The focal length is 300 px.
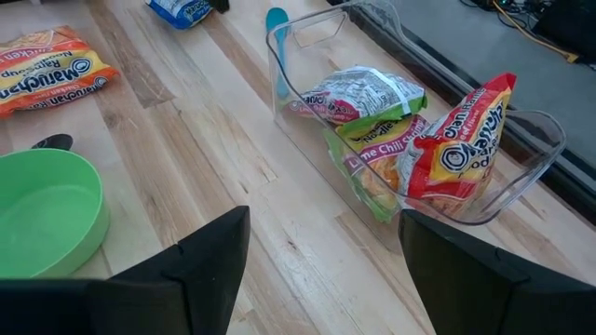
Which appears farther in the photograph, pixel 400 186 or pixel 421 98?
pixel 421 98

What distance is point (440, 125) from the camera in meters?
0.26

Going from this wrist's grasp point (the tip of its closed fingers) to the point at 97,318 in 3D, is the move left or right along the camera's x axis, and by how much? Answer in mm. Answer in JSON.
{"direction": "left", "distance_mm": 35}

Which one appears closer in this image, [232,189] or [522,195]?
[232,189]

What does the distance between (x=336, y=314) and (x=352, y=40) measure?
0.40 meters

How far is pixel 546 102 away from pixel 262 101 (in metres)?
2.15

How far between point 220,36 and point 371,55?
0.23 m

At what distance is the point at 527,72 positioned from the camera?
1990mm

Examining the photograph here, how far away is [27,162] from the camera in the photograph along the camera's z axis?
0.876 feet

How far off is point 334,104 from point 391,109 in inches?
2.24

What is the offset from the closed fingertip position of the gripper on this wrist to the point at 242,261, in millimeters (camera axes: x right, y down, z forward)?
(-28, 10, -13)

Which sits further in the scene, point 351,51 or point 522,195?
point 351,51

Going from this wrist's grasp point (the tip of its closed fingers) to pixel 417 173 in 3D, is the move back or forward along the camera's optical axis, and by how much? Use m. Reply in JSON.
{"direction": "forward", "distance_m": 0.139}

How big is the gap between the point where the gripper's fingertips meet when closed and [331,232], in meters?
0.20

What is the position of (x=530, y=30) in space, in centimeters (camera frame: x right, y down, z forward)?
(175.3, -105.3, 226.0)

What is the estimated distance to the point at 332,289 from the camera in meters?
0.27

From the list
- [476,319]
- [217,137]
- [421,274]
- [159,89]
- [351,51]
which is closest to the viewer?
[476,319]

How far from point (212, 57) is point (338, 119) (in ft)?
0.72

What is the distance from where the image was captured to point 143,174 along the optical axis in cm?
31.3

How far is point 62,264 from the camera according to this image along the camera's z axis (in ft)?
0.74

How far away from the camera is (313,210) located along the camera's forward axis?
312 millimetres

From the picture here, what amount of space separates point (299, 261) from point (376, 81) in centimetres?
19.4

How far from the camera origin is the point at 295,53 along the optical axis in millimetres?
449

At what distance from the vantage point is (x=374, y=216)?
315 mm

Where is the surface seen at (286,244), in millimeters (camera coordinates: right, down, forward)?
(-11, 71, 290)

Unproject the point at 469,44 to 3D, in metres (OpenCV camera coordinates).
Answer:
(1.211, -0.884, 2.113)

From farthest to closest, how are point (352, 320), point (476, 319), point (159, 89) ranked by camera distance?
point (159, 89) > point (352, 320) > point (476, 319)
